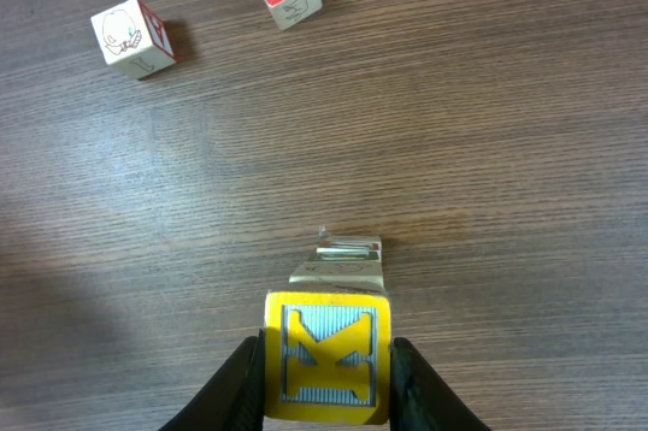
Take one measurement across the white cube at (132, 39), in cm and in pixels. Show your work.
Physical size: about 3.7 cm
Edge pixels: (103, 51), (162, 27)
Size in the image = sqrt((162 - 103)^2 + (51 - 27)^2) = 64 px
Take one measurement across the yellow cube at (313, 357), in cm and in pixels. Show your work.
Physical size: about 2.8 cm
Edge pixels: (266, 356), (389, 360)
Size in the image = sqrt((389 - 266)^2 + (360 - 356)^2) = 123 px
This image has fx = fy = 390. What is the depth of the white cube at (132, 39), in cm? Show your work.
Distance from the camera = focal length * physical size / size in the image = 390 * 3.7 / 64 = 22.5 cm
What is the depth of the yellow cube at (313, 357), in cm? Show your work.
Distance from the camera = focal length * physical size / size in the image = 390 * 2.8 / 123 = 8.9 cm
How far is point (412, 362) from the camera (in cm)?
7.8
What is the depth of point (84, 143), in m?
0.258
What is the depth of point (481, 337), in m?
0.238
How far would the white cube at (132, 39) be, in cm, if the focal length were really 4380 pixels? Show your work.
Distance from the camera = focal length * physical size / size in the image = 4380 * 3.7 / 64 = 253.2 cm
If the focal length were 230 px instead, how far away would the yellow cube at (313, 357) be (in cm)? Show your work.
Distance from the camera = focal length * physical size / size in the image = 230 * 2.8 / 123 = 5.2 cm
